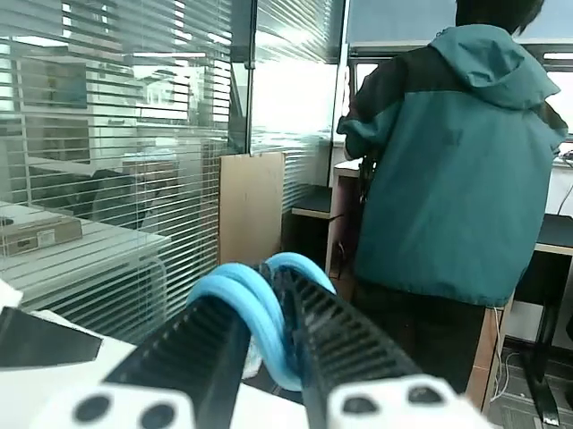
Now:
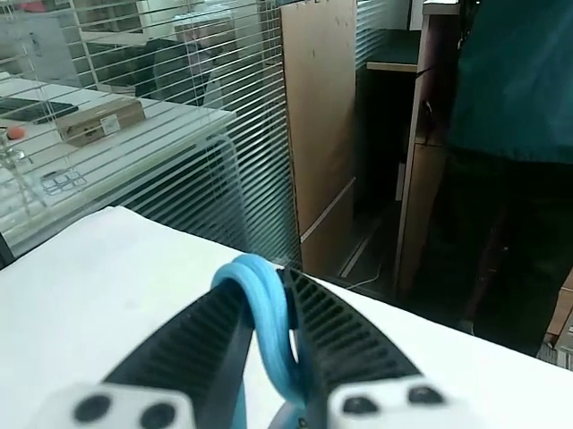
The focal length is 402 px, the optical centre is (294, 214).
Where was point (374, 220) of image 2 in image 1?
hidden
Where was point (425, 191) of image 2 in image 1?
hidden
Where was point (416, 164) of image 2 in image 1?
hidden
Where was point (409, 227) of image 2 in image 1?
hidden
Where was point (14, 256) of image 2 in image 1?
out of view
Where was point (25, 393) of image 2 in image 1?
out of view
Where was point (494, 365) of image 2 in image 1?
out of view
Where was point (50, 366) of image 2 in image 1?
out of view
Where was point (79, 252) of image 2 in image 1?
out of view
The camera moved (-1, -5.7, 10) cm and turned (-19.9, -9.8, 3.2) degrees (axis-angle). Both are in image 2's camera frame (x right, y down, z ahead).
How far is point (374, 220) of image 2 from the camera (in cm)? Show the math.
Match in image 1: hidden, so can't triangulate
Depth ≈ 205.3 cm
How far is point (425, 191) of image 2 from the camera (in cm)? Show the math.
Match in image 1: hidden, so can't triangulate
Depth ≈ 131.5 cm
